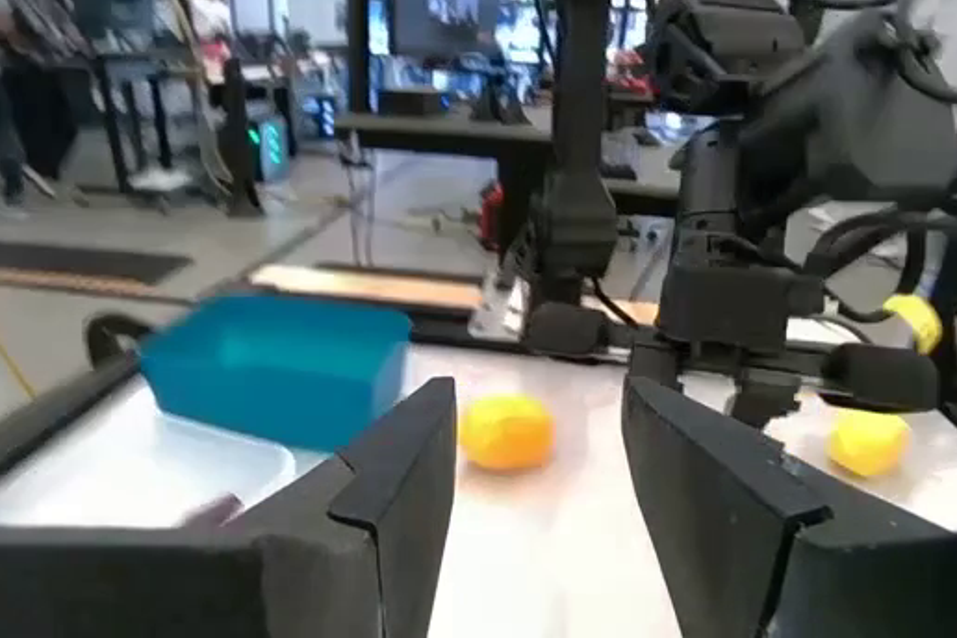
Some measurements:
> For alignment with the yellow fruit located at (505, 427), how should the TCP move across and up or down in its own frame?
Move the gripper 0.2 centimeters right and 16.8 centimeters down.
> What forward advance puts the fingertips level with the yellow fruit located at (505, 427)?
About 27.5 centimeters, forward only.
